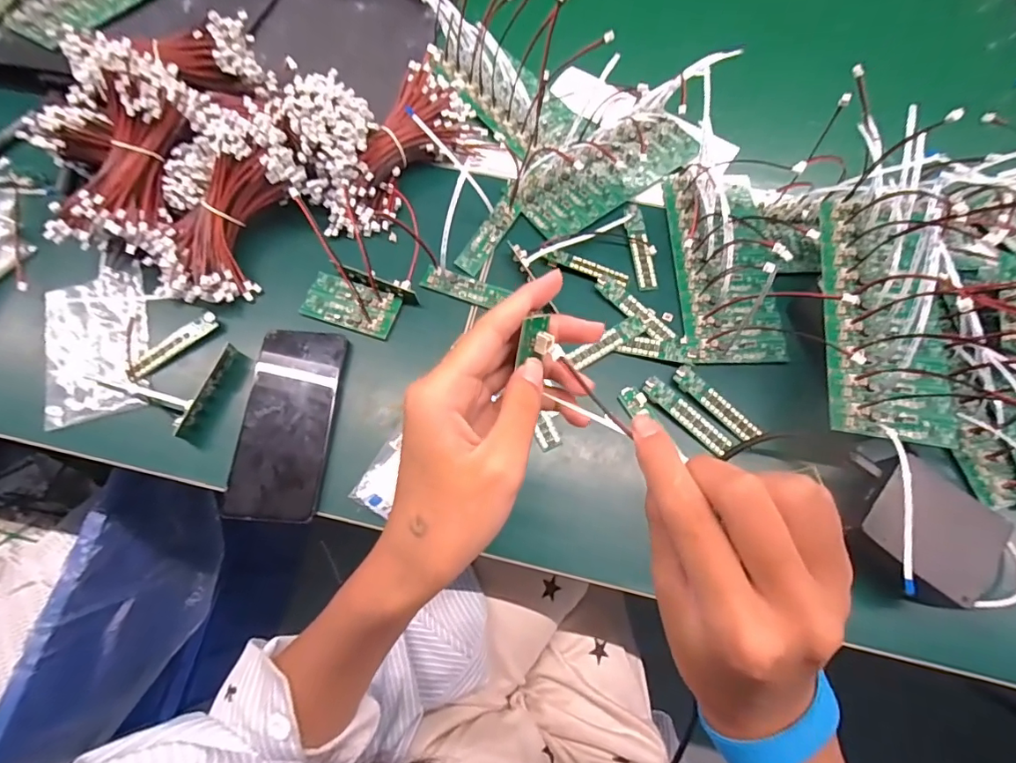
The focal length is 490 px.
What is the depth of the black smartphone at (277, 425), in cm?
39.6
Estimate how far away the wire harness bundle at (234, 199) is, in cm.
42.9
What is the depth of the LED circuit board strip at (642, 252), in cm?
45.3
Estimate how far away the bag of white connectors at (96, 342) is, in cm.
42.4
